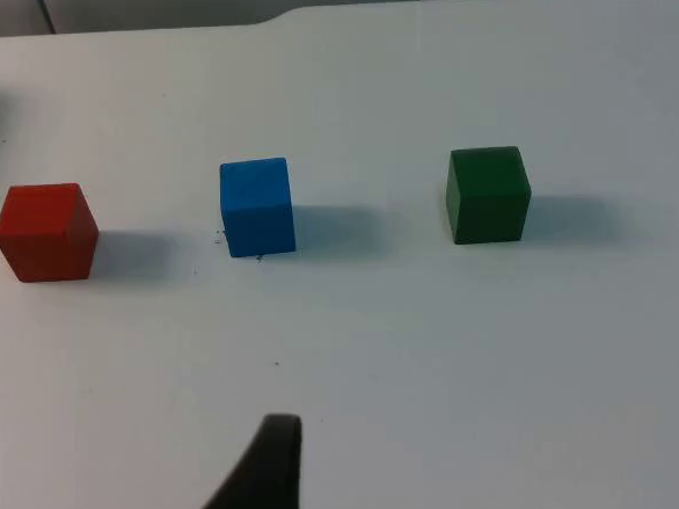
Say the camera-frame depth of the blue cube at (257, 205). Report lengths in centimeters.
48.6 cm.
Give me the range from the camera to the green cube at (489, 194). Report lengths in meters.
0.486 m.
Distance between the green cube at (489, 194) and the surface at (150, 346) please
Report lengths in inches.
9.9 in.
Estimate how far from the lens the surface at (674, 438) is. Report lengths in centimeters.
41.6 cm.
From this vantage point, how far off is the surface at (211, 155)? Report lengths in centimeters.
60.1 cm.
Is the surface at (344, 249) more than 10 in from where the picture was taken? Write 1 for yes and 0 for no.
1
